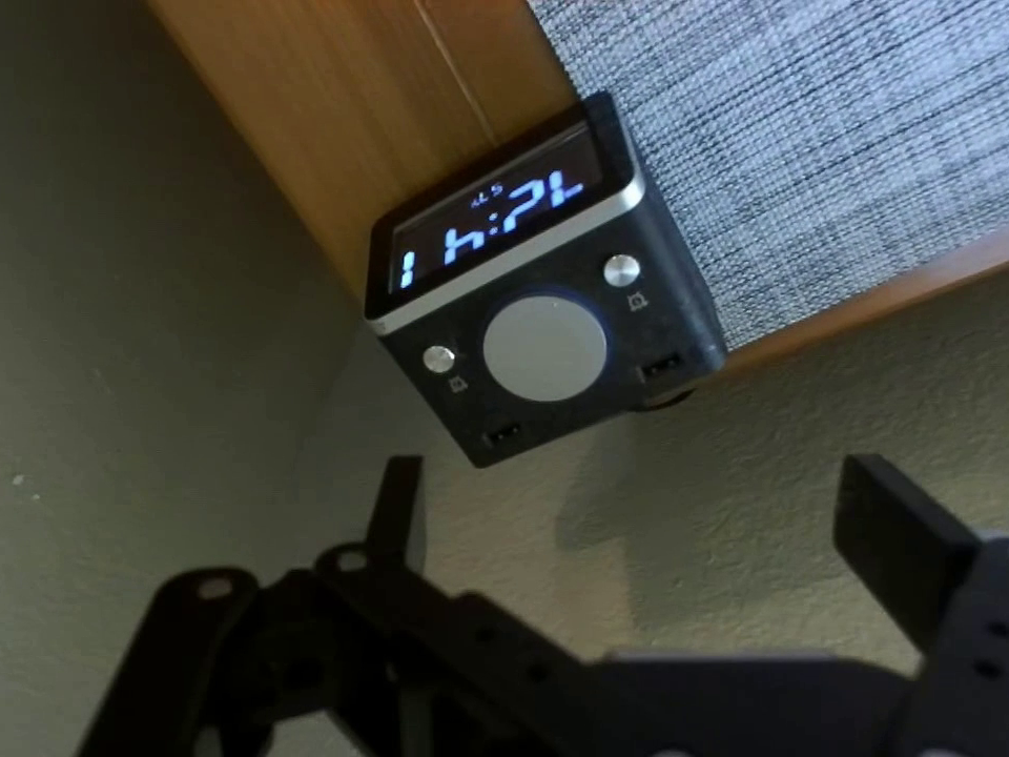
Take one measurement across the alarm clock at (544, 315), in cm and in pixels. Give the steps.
True size ≈ 10.4 cm
Opposite edges: (467, 167), (600, 422)
Size in pixels = sqrt((600 - 467)^2 + (422 - 167)^2) = 288 px
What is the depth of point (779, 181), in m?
0.28
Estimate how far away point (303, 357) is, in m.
0.72
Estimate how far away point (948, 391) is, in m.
0.36
